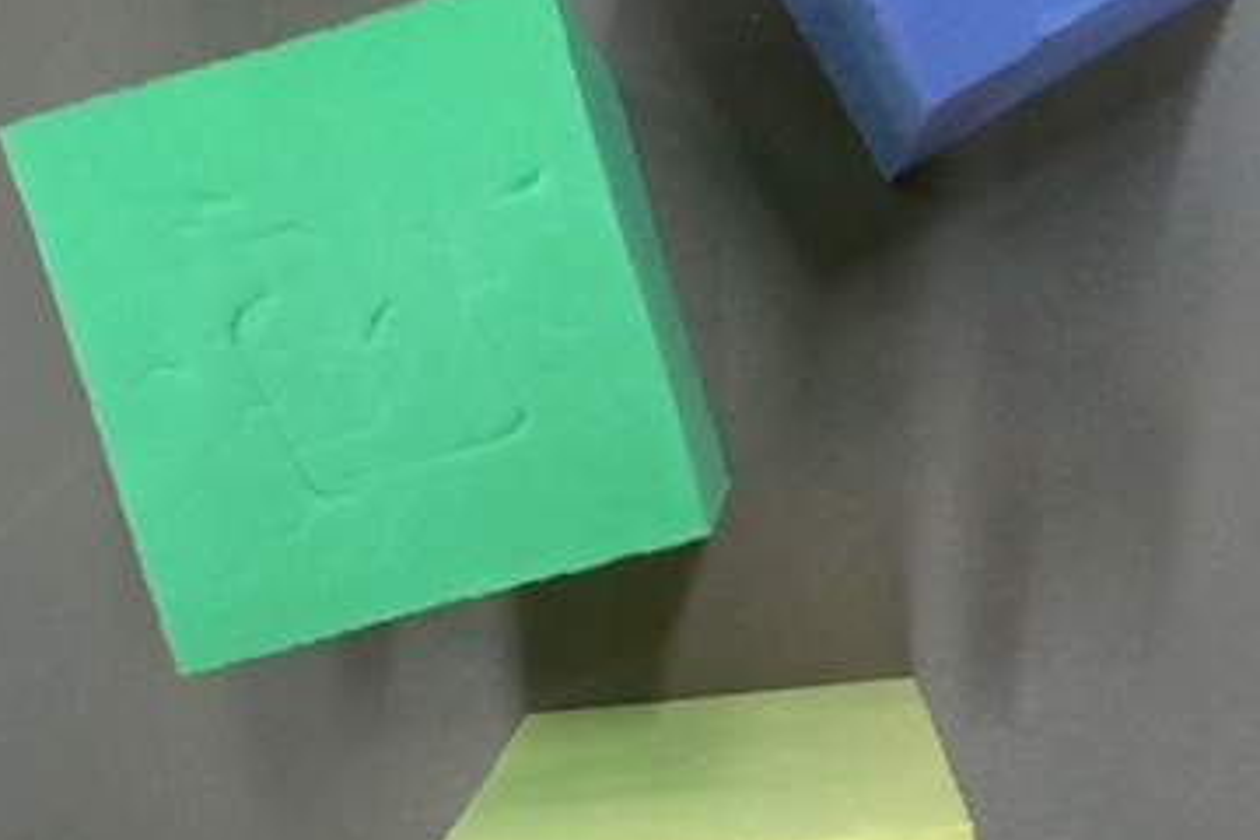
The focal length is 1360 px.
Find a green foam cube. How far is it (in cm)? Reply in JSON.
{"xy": [355, 260], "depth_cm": 14.0}
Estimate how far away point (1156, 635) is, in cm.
20.5
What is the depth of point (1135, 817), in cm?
20.8
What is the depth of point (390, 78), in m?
0.138
